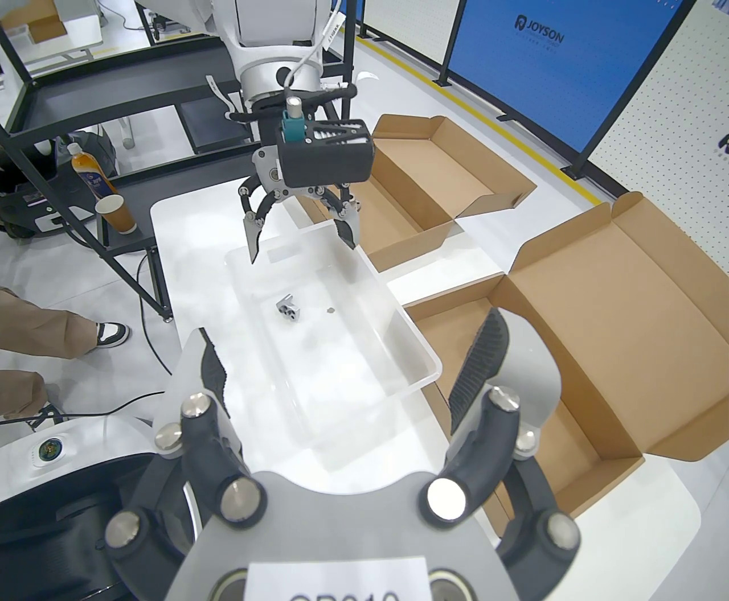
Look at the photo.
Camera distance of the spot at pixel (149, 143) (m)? The depth is 1.614m.
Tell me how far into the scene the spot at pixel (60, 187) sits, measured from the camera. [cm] Estimated at 110.0cm.
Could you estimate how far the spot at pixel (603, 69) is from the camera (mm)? 1335mm.
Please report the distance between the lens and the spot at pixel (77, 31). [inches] 50.7in from the camera.
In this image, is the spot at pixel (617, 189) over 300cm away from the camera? Nope.
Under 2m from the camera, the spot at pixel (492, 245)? Yep.
